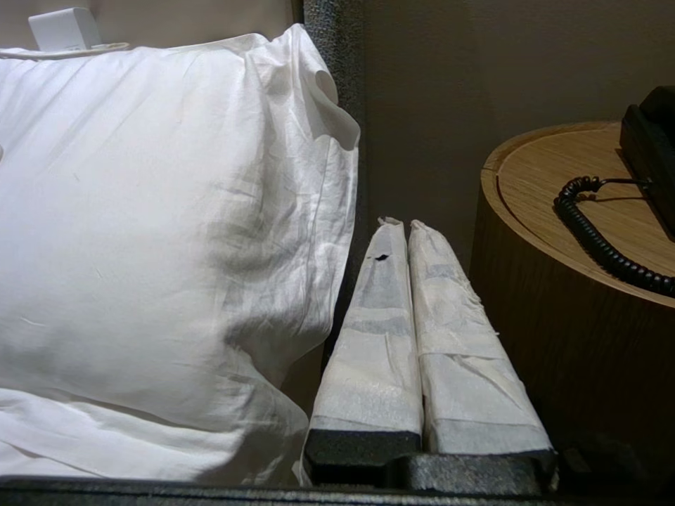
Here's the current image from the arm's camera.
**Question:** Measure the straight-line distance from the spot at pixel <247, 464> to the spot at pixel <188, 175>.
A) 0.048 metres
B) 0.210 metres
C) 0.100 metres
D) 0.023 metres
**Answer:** B) 0.210 metres

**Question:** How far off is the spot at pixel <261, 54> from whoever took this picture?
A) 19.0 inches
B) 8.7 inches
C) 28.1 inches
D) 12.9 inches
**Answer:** A) 19.0 inches

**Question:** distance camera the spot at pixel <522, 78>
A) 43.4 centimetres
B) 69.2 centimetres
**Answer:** B) 69.2 centimetres

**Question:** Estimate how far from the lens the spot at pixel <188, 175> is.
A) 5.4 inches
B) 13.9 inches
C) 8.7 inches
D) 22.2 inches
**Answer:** B) 13.9 inches

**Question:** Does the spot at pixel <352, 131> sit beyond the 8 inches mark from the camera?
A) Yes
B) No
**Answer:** A) Yes

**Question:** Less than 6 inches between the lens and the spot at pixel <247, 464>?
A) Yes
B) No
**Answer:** B) No

